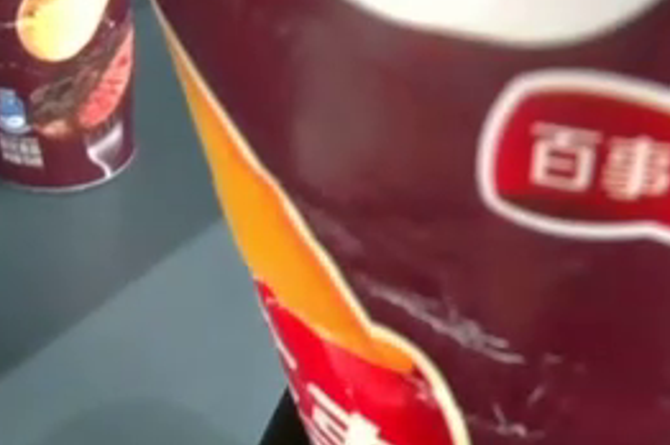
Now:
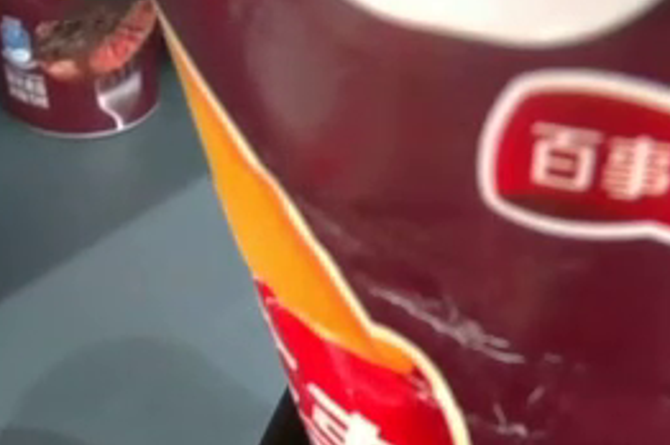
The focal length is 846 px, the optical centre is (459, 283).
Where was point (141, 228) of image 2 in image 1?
[135, 295]
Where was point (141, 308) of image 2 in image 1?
[136, 372]
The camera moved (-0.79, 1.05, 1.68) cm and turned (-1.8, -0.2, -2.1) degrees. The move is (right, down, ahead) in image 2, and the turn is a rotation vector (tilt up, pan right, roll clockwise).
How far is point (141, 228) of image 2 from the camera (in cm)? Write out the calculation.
In image 1: (135, 295)
Lens distortion: small
With the camera's turn undone = (135, 295) rotated by (1.8, 0.2, 2.1) degrees = (139, 257)
Disparity in y = 257 - 228 = 29 px
Pixels from centre = 257 - 283 = -26 px
Depth = (focal length * move down - pixels from centre * move ahead) / disparity = (846 * 1.05 - (-26) * 1.68) / 29 = (888.3 - (-43.68)) / 29 = 931.98 / 29 = 32.1 cm
